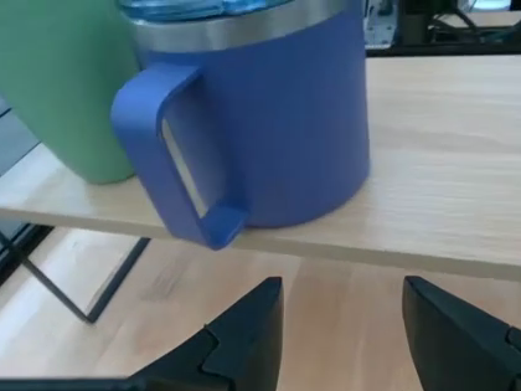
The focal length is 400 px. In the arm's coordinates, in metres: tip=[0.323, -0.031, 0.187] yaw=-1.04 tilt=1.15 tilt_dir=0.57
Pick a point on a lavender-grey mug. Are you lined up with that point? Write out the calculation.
Lavender-grey mug: at (268, 112)
Going straight down, the gripper lands at: (351, 381)
Error right in the picture ≈ -0.024 m
Error up in the picture ≈ 0.077 m
Picture right, in the arm's axes = (cos(yaw), sin(yaw)) = (cos(-1.04), sin(-1.04)) = (0.506, -0.862)
Picture up, in the arm's axes = (-sin(yaw), cos(yaw)) = (0.862, 0.506)
Move = error right × picture right + error up × picture up = -0.024 × (0.506, -0.862) + 0.077 × (0.862, 0.506) = (0.054, 0.060) m
Target = tip + move = (0.323, -0.031) + (0.054, 0.060) = (0.377, 0.029) m
Length of the move = √(0.054² + 0.060²) = 0.081 m
Lined up (within 0.02 m)? 0.081 ≥ 0.02, so no
